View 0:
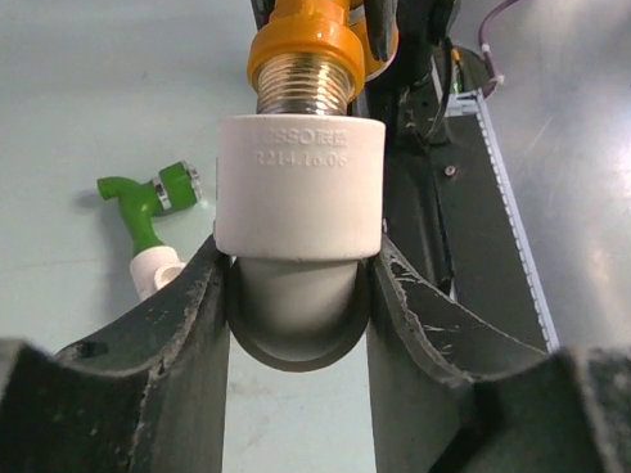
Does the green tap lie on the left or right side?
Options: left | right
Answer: left
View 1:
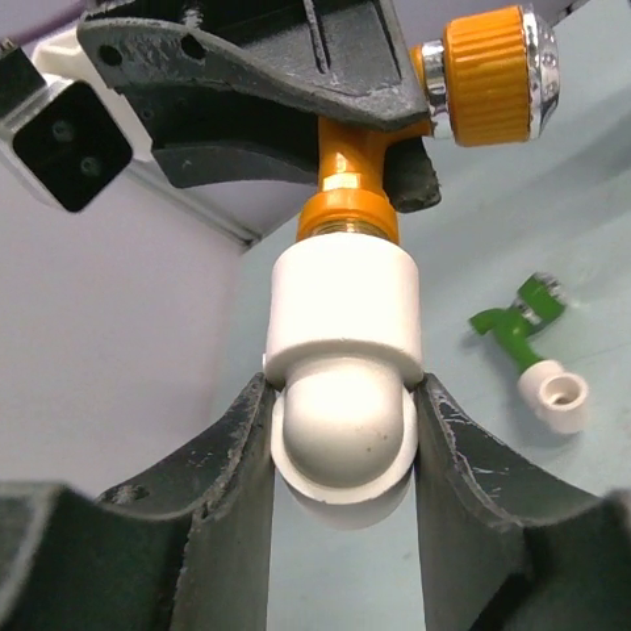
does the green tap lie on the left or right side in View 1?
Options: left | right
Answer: right
